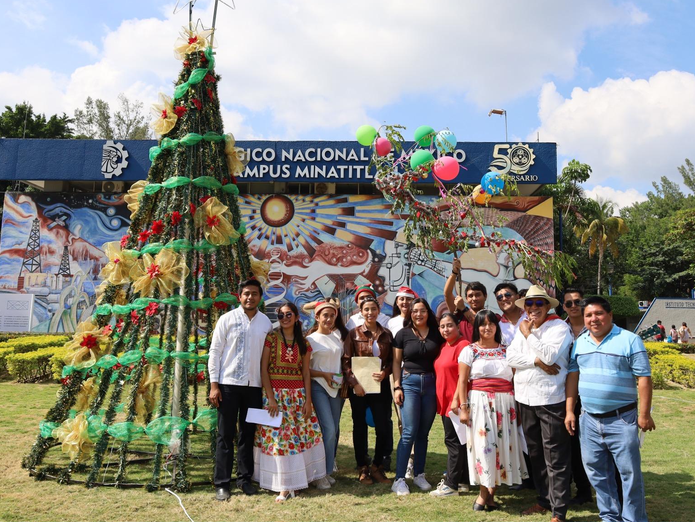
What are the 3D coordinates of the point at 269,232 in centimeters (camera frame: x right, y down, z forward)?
(-279, -103, 2082)

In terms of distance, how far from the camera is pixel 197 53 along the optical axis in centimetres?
625

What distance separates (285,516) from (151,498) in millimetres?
1244

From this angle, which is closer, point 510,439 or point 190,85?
point 510,439

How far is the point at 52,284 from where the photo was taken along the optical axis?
21551 millimetres

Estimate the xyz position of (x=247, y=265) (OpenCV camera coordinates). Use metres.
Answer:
(-1.08, 0.05, 6.30)

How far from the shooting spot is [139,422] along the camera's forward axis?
5.69 meters

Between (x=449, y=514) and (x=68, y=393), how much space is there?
369 centimetres

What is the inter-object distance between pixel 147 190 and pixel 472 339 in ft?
11.9

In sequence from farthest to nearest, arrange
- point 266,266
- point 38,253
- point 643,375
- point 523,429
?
point 38,253 > point 266,266 > point 523,429 > point 643,375

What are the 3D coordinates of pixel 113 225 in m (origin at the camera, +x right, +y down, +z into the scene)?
(-8.65, -1.30, 21.84)

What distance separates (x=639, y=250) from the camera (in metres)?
38.6

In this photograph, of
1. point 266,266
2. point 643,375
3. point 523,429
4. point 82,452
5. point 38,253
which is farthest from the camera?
point 38,253

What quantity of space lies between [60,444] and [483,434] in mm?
4494

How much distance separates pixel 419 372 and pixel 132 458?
328 centimetres

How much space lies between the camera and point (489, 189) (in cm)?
680

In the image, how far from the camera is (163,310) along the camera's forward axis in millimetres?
5663

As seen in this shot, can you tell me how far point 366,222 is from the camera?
803 inches

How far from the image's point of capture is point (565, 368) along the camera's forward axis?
4132 millimetres

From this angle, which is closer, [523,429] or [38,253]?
[523,429]

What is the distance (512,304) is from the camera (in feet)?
15.9

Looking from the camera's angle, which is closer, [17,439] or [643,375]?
[643,375]

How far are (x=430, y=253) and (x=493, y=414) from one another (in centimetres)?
247
